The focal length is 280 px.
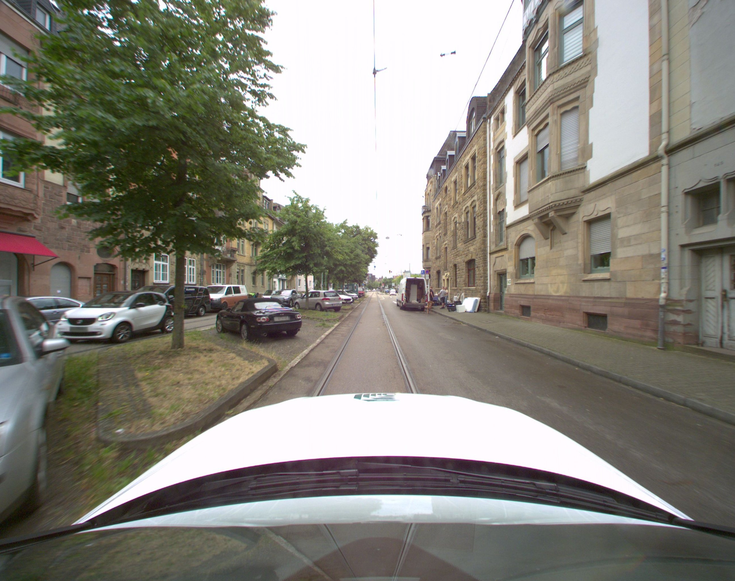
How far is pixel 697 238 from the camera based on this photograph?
19.5 feet

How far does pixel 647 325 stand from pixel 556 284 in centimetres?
370

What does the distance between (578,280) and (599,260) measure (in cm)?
94

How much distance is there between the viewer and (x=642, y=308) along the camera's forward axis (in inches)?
279

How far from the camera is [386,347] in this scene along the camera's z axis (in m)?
7.35

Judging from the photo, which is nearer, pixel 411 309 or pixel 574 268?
pixel 574 268

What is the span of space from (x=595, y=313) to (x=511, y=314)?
5.32 metres

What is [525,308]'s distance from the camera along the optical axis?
12.9 meters

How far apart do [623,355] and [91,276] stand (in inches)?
878

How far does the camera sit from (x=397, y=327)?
1141 cm

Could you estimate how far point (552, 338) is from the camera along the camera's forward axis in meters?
8.47

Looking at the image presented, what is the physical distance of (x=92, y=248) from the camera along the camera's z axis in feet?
48.0

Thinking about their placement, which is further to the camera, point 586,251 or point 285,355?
point 586,251

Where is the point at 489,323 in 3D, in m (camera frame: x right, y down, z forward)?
(5.42, 1.58, 12.73)

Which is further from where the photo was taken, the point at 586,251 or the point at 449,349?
the point at 586,251

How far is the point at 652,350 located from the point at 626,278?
6.90 ft

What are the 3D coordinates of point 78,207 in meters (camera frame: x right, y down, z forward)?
(-5.10, -1.40, 4.77)

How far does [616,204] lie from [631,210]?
546 mm

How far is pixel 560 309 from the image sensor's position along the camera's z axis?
10.3 m

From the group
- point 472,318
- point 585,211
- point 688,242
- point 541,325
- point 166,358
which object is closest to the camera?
point 166,358

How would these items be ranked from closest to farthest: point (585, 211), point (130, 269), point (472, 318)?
point (585, 211)
point (472, 318)
point (130, 269)

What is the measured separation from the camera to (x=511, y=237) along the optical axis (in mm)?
14020

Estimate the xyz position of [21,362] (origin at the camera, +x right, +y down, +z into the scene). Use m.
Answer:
(-2.72, 0.56, 2.13)
